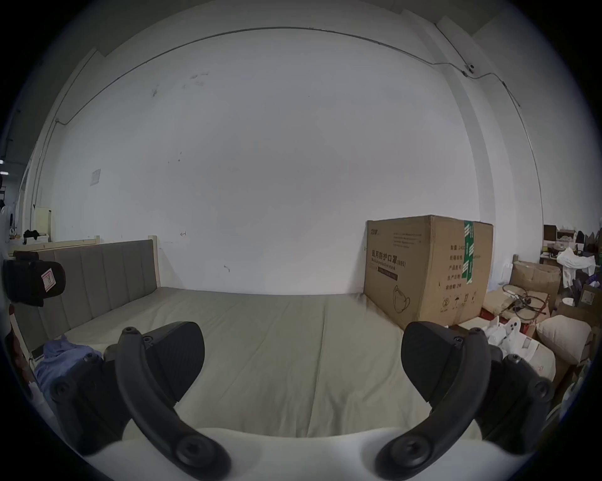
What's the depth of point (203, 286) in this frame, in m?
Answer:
1.081
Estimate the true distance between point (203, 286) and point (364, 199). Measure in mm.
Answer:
1240
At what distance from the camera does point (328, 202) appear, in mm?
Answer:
1105
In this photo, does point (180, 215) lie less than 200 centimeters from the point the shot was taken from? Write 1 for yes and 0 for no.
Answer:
1
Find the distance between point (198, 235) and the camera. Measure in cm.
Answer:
106.1
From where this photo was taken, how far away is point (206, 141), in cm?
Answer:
102.5
